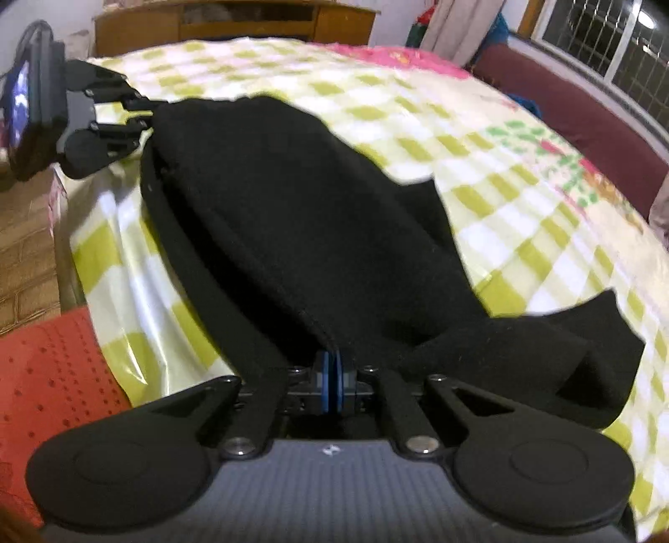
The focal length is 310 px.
Looking at the wooden cabinet at (234, 21) and point (338, 506), the camera sits closer to point (338, 506).
Looking at point (371, 145) and point (340, 23), the camera sits closer to point (371, 145).
Looking at point (545, 185) and point (209, 282), the camera sits closer to point (209, 282).
Looking at point (138, 49) and point (113, 407), the camera sits closer to point (113, 407).
